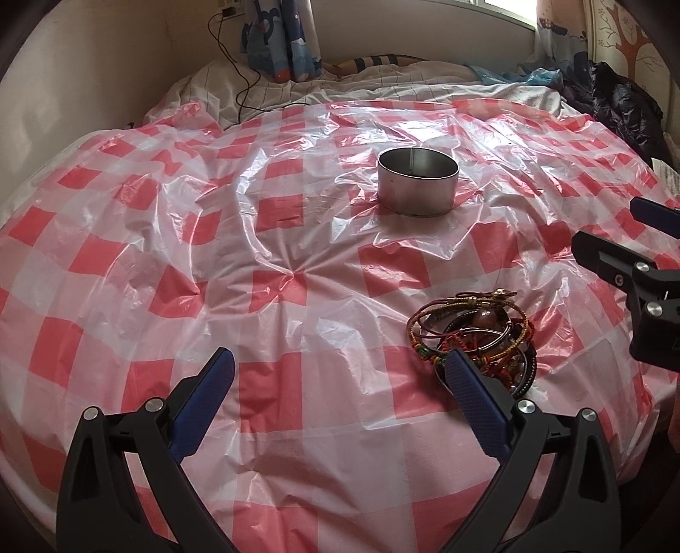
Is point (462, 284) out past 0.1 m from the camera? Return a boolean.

True

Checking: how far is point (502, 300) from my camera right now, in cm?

It's about 17 cm away.

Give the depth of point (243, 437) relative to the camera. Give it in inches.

It's roughly 6 in from the lens.

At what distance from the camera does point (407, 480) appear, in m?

The camera is 0.11 m from point (407, 480).

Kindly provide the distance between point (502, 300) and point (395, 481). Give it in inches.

Best guess: 6 in.

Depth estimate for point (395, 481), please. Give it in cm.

About 11 cm.

